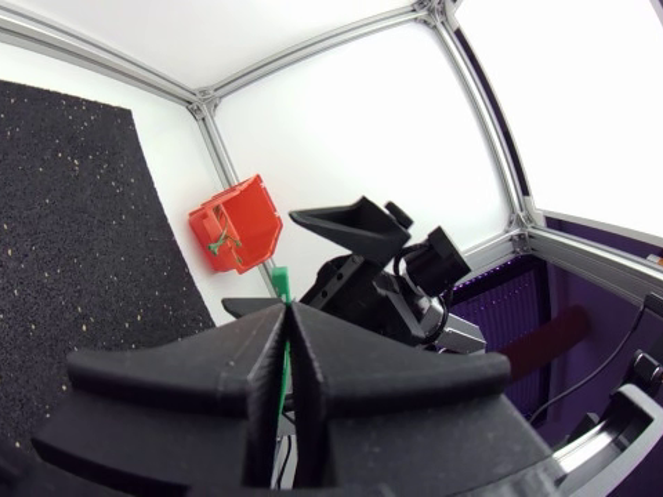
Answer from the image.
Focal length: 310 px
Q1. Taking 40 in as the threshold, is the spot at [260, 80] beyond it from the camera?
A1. No

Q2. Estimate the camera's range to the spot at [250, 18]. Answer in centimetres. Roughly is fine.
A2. 52 cm

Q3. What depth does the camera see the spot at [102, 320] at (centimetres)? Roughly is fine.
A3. 27 cm

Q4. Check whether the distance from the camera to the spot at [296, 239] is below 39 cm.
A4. No

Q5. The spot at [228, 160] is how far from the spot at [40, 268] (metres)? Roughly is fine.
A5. 0.67 m

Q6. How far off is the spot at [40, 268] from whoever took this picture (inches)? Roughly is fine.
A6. 8 in

